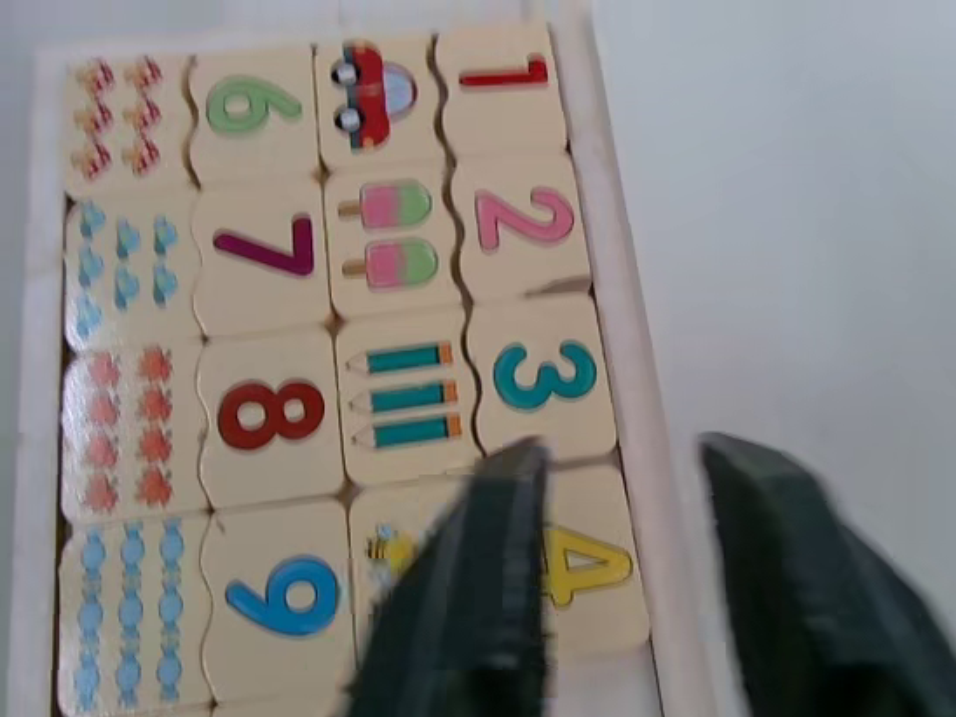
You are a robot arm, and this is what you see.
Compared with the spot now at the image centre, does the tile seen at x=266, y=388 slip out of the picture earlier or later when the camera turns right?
Earlier.

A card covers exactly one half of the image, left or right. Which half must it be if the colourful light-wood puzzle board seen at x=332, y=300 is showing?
Right.

